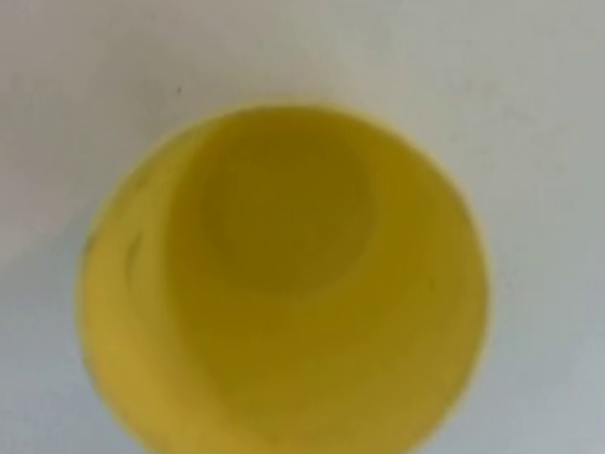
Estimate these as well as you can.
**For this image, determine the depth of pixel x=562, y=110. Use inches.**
11.3

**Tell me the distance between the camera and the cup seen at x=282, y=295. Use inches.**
11.6

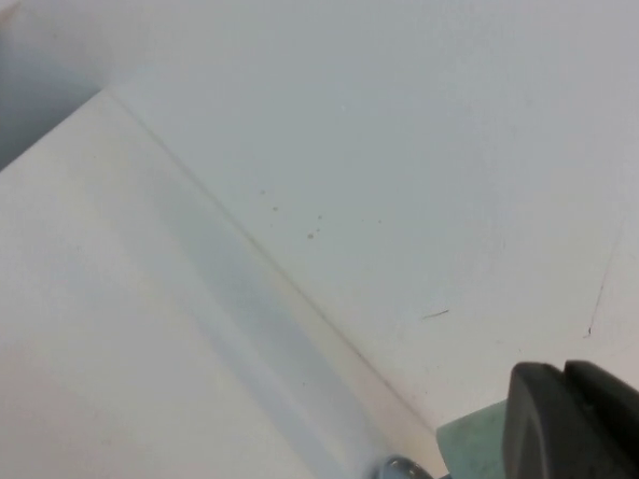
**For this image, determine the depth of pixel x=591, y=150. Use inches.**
21.7

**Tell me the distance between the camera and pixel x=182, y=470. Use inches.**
13.3

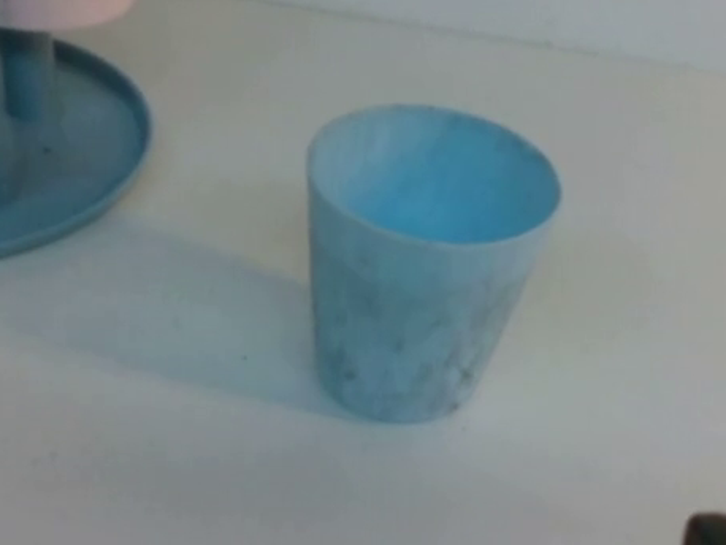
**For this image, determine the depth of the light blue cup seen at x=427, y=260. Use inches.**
10.8

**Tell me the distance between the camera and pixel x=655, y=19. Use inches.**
22.2

